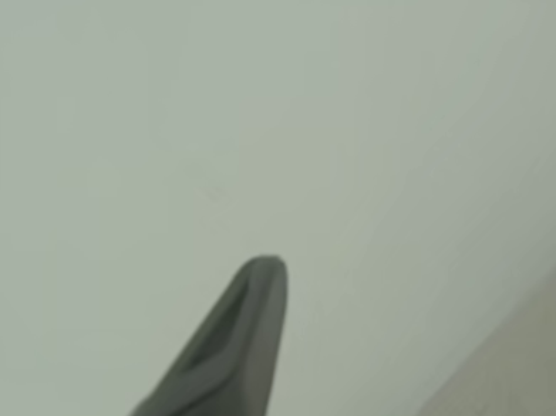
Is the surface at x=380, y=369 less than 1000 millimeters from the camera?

yep

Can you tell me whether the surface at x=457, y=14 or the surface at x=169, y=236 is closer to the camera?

the surface at x=457, y=14

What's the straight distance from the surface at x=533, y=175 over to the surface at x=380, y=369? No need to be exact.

306 millimeters

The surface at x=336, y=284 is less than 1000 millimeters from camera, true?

yep

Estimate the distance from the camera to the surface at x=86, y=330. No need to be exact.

898 millimeters

